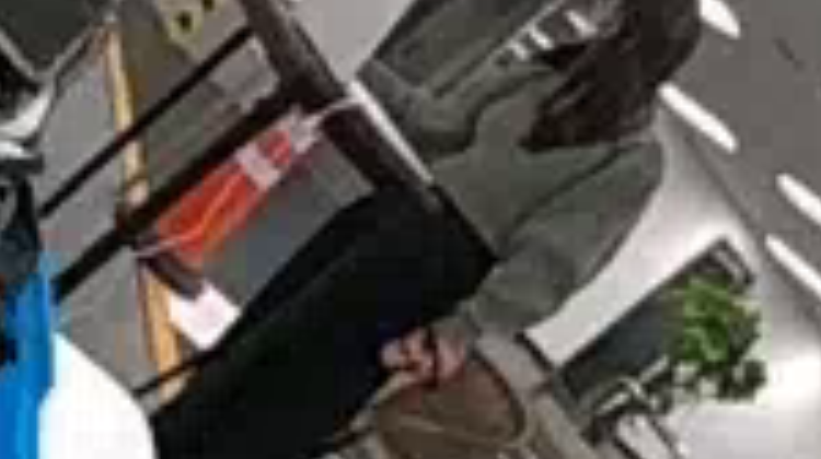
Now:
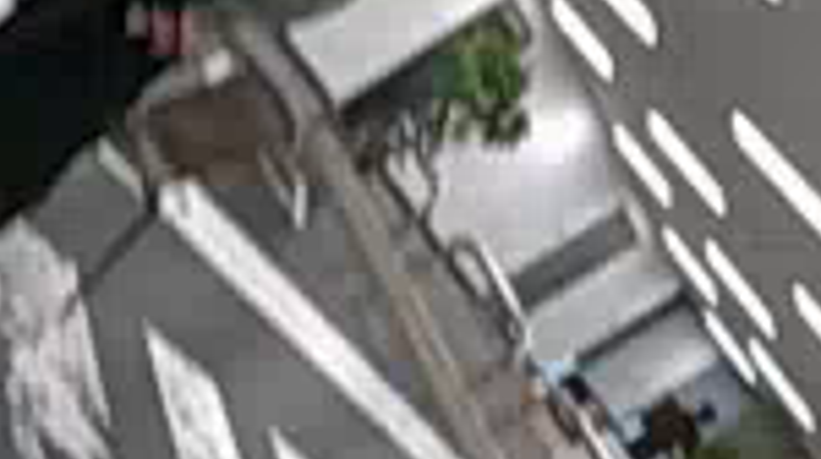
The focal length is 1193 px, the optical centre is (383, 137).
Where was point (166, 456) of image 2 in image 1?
out of view
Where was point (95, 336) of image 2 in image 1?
out of view
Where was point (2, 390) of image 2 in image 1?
out of view
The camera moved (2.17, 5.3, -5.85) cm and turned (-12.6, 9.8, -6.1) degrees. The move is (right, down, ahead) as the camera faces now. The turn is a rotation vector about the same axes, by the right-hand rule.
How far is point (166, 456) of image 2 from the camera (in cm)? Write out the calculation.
Same point in image 1: out of view, so can't triangulate
Estimated depth ≈ 293.6 cm
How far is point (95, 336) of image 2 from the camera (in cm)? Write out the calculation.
Same point in image 1: out of view, so can't triangulate
Estimated depth ≈ 298.4 cm
